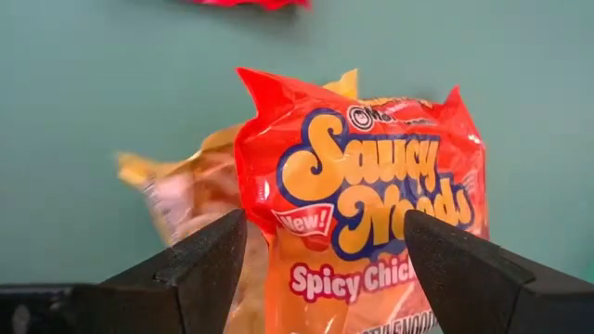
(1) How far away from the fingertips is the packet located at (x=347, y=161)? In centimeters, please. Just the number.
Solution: 2
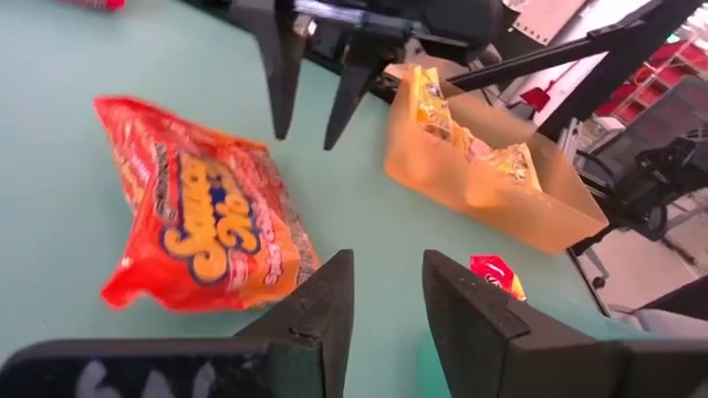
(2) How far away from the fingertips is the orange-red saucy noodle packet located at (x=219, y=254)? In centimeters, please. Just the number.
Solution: 10
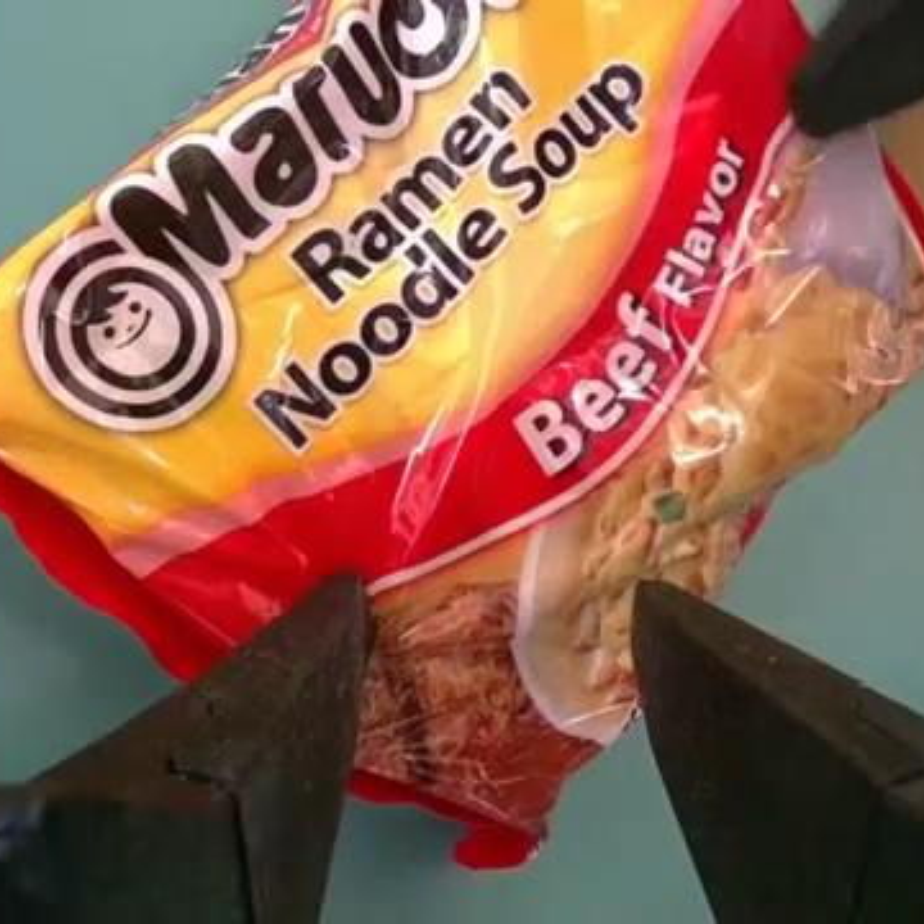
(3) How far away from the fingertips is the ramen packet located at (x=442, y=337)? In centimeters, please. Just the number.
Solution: 4
